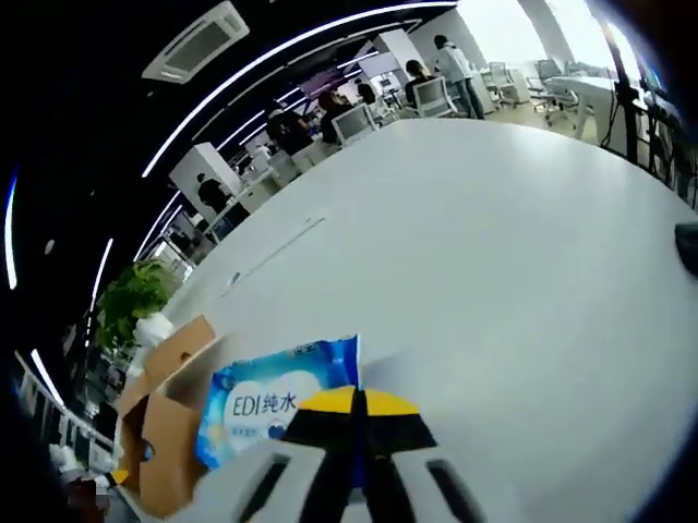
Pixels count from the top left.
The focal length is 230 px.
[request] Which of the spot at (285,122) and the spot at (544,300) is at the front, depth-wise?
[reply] spot at (544,300)
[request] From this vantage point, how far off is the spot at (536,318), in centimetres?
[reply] 12.4
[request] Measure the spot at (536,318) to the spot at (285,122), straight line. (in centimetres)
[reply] 284.6
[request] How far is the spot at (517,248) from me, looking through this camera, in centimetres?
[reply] 16.6
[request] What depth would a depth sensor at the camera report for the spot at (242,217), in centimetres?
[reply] 374.7
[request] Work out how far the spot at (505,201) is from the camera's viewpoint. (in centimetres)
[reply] 20.8
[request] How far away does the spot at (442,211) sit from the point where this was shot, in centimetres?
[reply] 25.3
